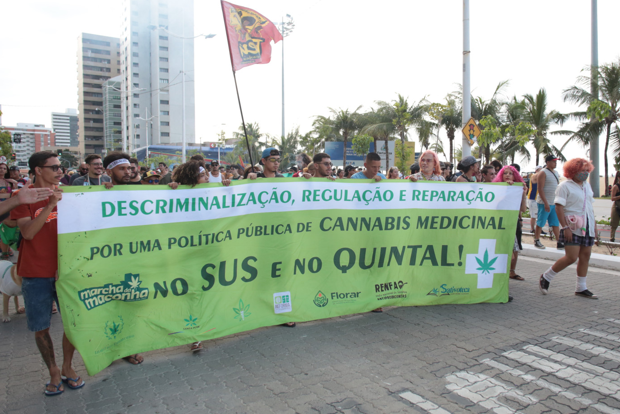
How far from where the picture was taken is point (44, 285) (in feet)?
12.4

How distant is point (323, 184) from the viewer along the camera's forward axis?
5155 millimetres

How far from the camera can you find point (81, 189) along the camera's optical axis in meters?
3.90

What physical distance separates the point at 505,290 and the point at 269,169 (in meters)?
3.45

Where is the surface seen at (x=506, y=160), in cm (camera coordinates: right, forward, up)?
(1297, 2896, 304)

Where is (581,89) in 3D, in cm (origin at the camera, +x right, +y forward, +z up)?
(1632, 2609, 704)

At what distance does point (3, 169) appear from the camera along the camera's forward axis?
1026cm

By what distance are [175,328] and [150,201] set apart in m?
1.18

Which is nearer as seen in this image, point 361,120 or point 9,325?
point 9,325

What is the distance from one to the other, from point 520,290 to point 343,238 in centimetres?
312

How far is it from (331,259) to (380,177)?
114 cm

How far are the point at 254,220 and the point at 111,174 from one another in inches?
56.5

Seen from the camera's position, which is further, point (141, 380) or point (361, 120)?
point (361, 120)

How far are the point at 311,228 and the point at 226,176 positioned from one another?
110cm

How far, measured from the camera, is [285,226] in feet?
16.1

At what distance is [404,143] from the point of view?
129 feet

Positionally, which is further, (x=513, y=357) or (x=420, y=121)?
(x=420, y=121)

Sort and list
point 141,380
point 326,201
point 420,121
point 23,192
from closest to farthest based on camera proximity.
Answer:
point 23,192
point 141,380
point 326,201
point 420,121

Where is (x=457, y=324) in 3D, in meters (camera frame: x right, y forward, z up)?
(1.67, 5.01, -1.32)

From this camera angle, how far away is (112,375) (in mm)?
4096

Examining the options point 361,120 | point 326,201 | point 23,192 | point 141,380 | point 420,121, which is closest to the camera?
point 23,192

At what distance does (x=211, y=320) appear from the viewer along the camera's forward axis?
446 centimetres

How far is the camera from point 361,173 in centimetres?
700
